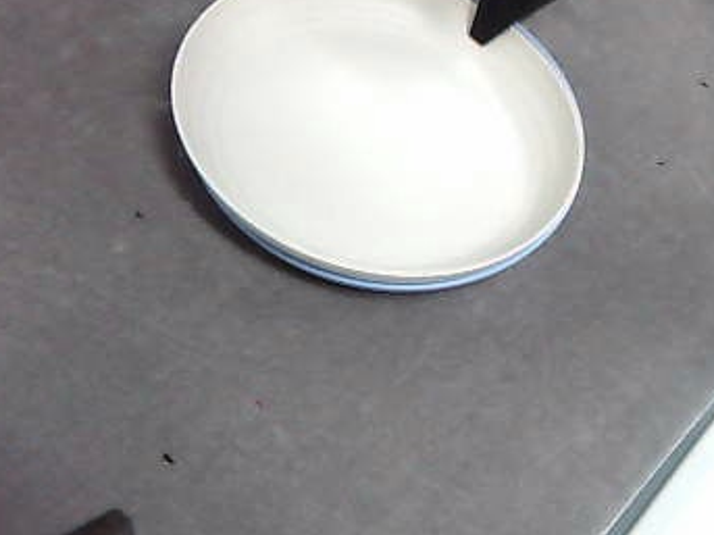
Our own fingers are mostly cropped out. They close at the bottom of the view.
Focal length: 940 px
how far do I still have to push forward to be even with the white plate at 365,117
Roughly 39.5 cm
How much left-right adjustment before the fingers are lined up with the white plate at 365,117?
Left 6.6 cm
